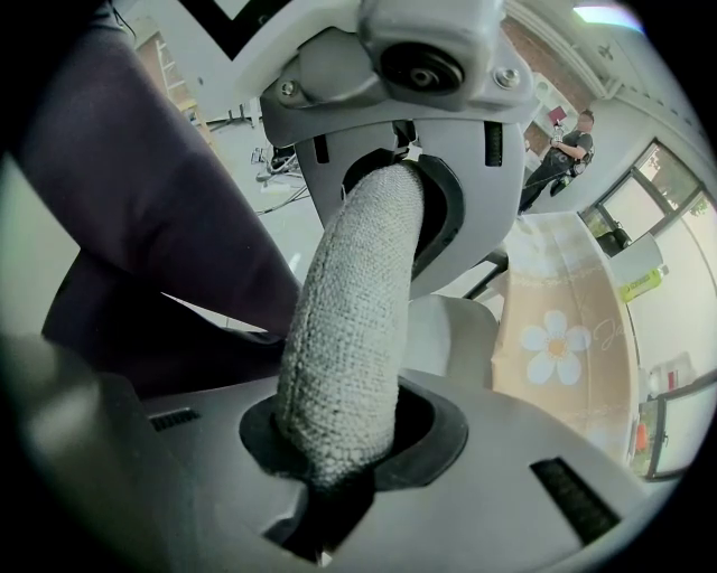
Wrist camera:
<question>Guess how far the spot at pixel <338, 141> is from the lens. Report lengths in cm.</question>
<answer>Looks like 6.3 cm.</answer>
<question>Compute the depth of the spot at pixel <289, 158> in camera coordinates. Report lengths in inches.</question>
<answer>48.0 in, roughly.</answer>
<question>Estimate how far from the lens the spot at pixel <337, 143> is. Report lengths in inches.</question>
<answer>Looks like 2.5 in.</answer>
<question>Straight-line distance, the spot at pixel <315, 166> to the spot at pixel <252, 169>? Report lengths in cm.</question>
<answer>It's about 173.6 cm.</answer>
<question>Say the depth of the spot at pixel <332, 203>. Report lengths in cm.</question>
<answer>The depth is 9.1 cm.</answer>
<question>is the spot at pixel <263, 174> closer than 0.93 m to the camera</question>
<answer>No.</answer>
